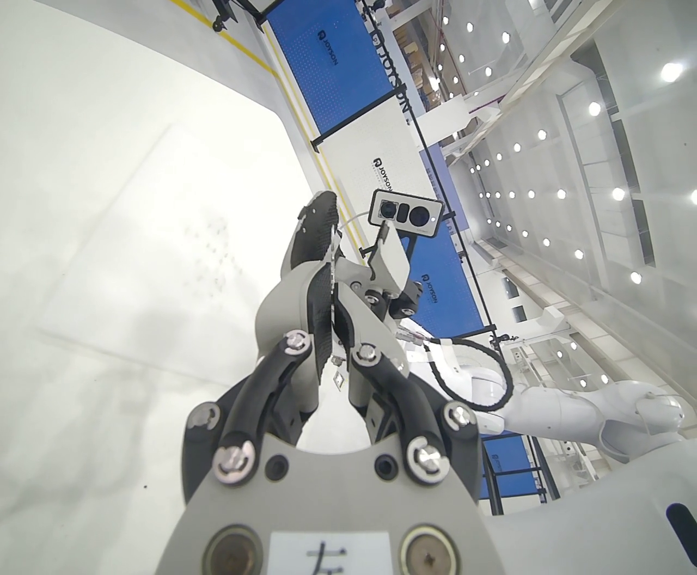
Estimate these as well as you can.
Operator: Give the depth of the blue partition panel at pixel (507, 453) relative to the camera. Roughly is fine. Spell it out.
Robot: three hundred twenty-six centimetres
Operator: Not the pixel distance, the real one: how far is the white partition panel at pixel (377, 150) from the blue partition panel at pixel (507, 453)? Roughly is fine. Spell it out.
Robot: four hundred ten centimetres
